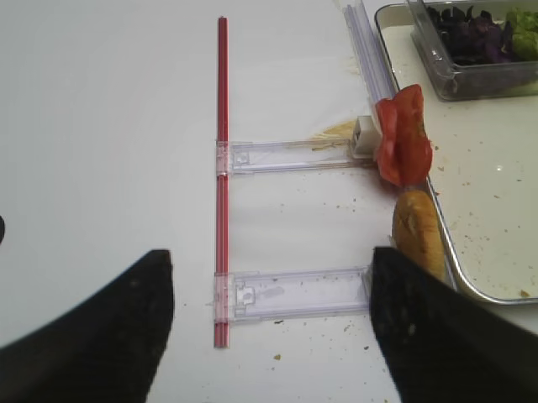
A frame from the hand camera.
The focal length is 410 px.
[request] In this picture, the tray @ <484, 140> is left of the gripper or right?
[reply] Right.
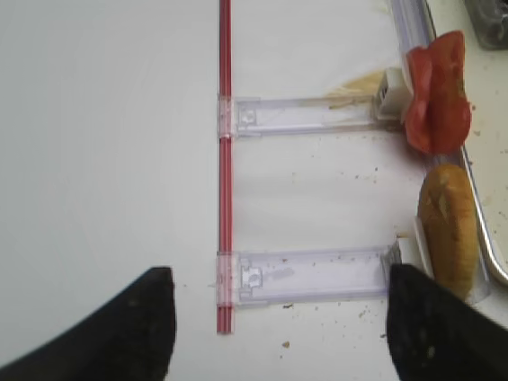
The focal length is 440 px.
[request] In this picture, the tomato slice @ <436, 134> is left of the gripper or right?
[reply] Right.
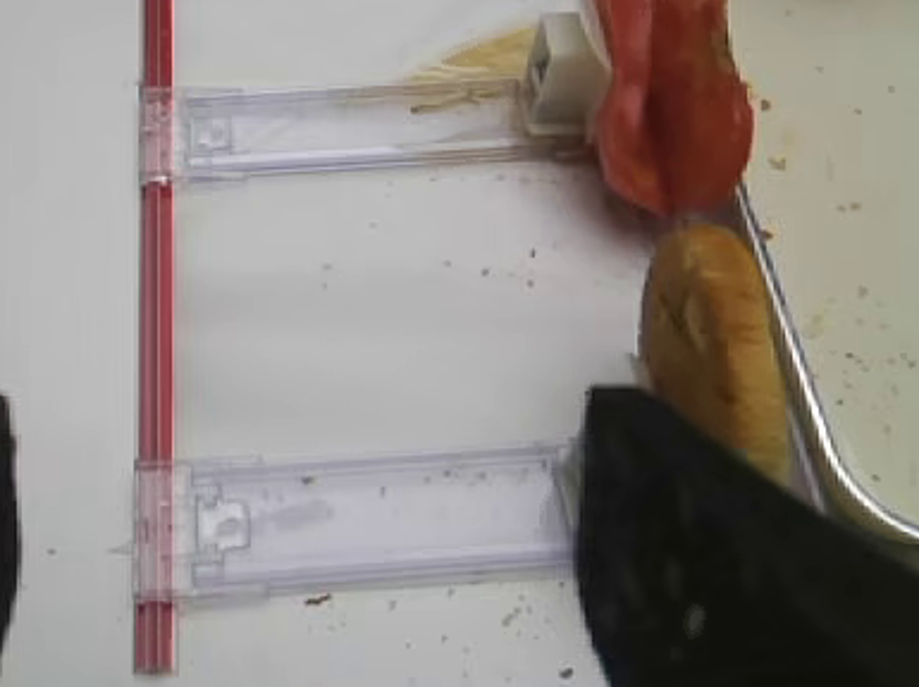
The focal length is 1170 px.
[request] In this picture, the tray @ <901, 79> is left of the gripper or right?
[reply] Right.
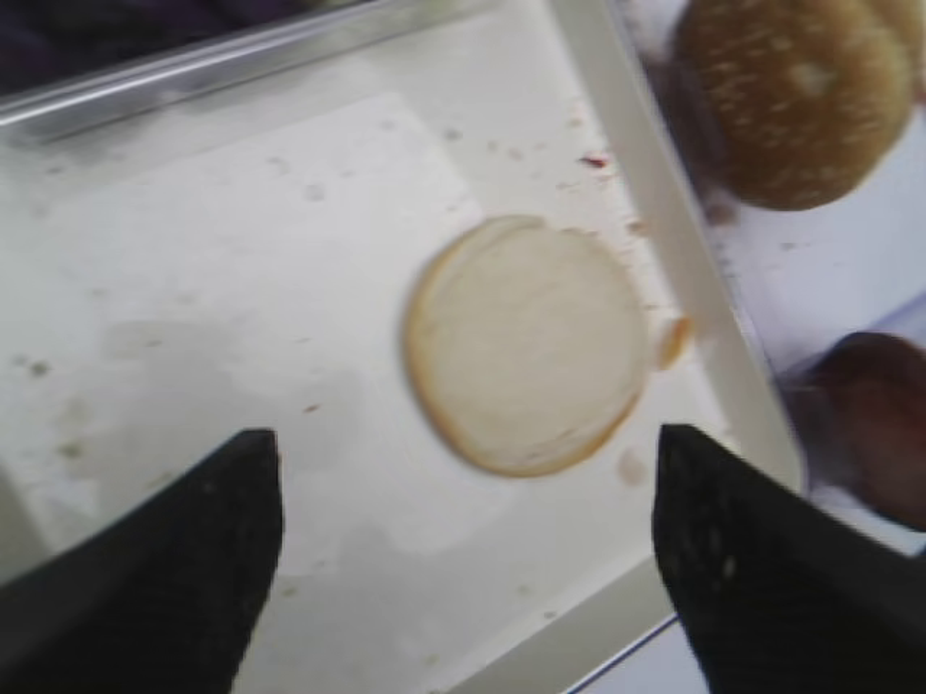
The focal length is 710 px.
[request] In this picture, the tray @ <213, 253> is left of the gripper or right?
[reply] Left.
